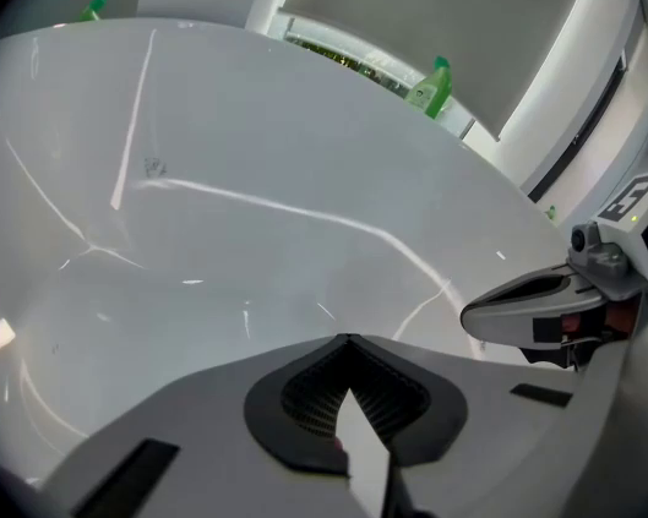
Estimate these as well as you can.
the spot at column 377, row 309 depth estimate = 36 cm
the spot at column 506, row 341 compared to the spot at column 326, row 238, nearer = The spot at column 506, row 341
depth of the spot at column 343, row 287 = 36 cm
the spot at column 283, row 263 depth from viewpoint = 33 cm
sensor-to-spot at column 475, row 205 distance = 22 cm
sensor-to-spot at column 322, row 168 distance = 25 cm
the spot at column 377, row 309 / the spot at column 475, row 205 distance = 26 cm
